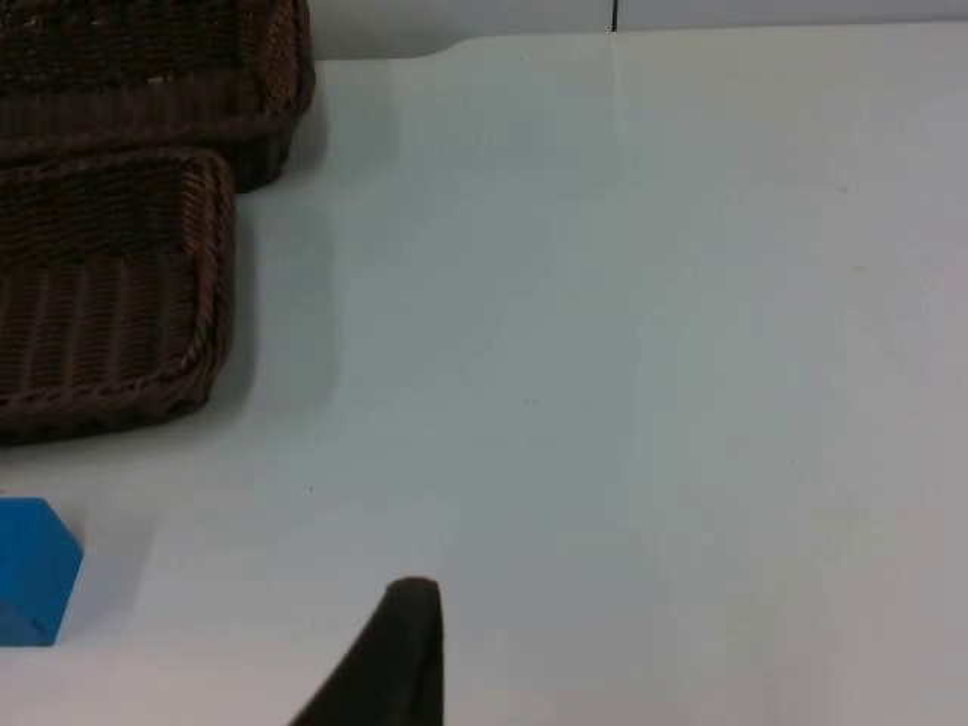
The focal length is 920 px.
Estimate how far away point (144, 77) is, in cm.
68.7
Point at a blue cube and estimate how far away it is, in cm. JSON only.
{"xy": [41, 552], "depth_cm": 40.6}
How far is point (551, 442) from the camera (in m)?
0.475
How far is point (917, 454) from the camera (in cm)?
46.1
